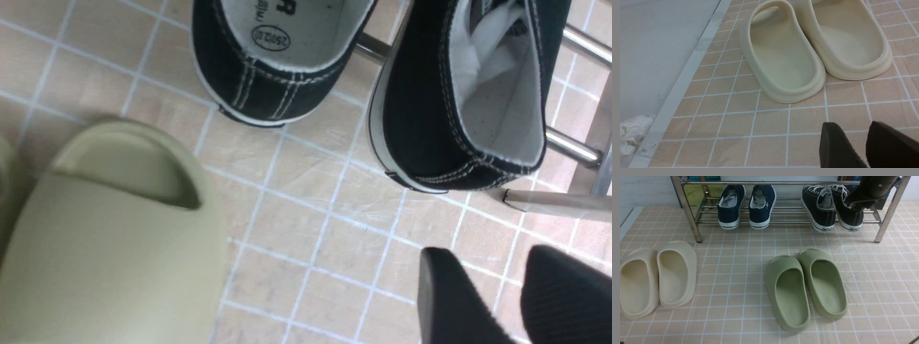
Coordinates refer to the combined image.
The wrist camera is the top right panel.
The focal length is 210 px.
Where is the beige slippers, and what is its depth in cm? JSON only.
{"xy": [818, 46], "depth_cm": 28.9}
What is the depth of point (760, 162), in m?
0.231
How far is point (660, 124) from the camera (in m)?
0.317
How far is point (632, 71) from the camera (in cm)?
45.4
